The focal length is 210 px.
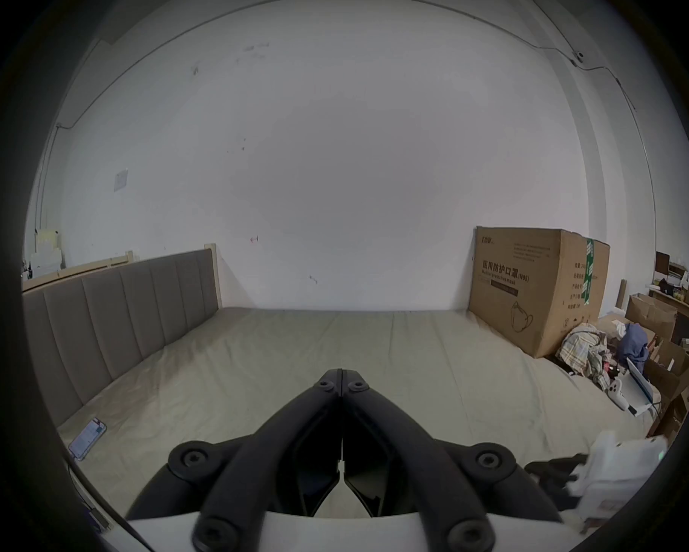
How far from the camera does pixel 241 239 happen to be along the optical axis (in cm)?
110.4

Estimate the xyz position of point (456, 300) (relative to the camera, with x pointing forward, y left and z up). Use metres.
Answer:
(1.164, -0.669, -0.145)

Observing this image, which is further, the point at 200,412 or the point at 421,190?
the point at 421,190

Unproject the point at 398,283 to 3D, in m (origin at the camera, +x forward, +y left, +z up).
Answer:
(1.144, -0.298, -0.043)

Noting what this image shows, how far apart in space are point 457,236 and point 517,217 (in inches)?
19.79

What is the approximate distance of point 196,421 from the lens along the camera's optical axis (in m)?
0.343

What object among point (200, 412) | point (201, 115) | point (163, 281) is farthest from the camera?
point (201, 115)

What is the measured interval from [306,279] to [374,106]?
1.054 m

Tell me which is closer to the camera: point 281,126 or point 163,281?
point 163,281

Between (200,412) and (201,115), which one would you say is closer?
(200,412)

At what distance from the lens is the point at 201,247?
111.2 cm

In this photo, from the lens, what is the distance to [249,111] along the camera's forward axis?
94.9 cm

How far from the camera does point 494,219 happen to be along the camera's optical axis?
1.056 m

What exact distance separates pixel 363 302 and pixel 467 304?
652 mm

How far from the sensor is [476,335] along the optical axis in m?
0.799

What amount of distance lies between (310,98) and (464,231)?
1.172 metres

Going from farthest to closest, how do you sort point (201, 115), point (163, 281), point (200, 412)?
1. point (201, 115)
2. point (163, 281)
3. point (200, 412)

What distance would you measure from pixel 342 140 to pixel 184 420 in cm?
130.7

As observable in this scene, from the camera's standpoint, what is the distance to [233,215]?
3.534 ft

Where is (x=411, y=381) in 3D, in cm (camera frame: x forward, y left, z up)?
(55.3, -19.4, -30.6)

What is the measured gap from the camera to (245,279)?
3.765 feet

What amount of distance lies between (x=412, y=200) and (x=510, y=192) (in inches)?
27.19

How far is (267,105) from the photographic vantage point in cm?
94.3
